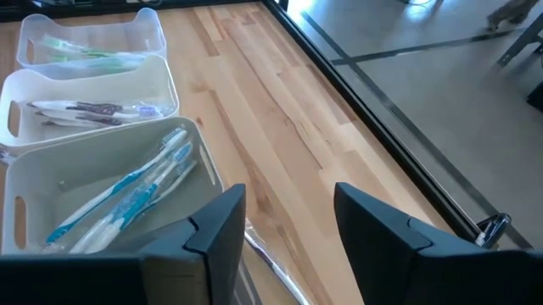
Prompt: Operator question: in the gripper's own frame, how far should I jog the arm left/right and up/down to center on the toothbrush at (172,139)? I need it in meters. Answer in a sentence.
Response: The in-plane displacement from the gripper axis to the toothbrush at (172,139) amounts to 0.129 meters left and 0.050 meters down.

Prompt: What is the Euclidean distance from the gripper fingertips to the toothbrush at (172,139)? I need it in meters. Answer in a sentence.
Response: The gap between the jaw tips and the toothbrush at (172,139) is about 0.261 meters.

